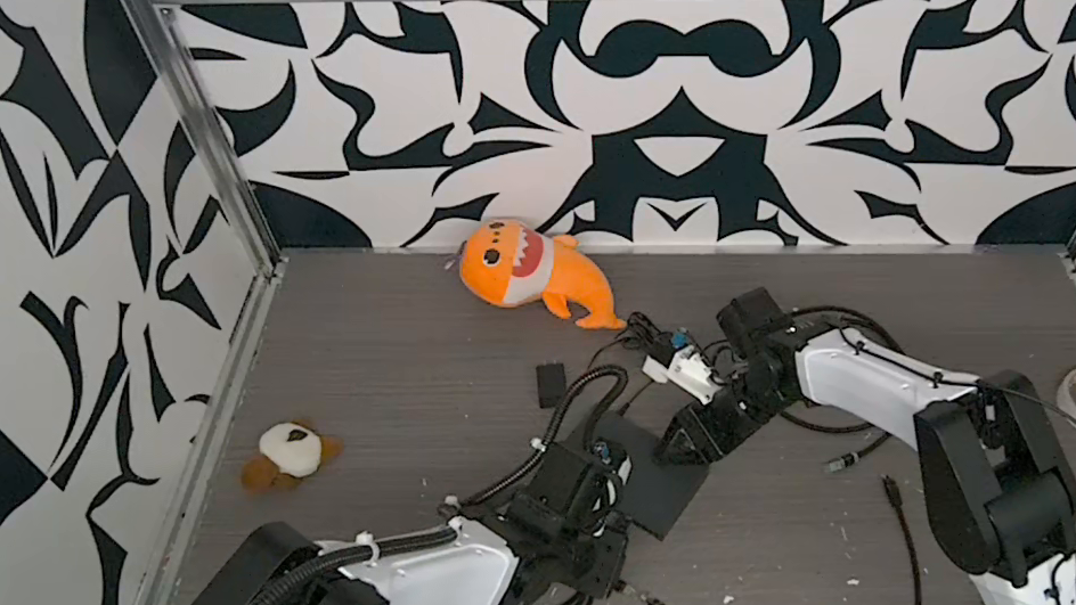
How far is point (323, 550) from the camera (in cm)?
51.0
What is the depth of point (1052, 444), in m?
0.632
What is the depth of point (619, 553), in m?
0.836
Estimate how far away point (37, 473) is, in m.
0.828
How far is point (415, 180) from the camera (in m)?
1.189
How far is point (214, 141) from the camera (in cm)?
111.1
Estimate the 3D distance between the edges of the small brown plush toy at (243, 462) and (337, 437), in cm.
10.6
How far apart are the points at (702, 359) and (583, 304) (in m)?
0.255
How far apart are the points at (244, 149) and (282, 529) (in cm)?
80.8
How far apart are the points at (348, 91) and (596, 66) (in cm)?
31.3
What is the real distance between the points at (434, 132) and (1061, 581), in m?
0.894
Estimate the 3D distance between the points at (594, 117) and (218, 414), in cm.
62.4
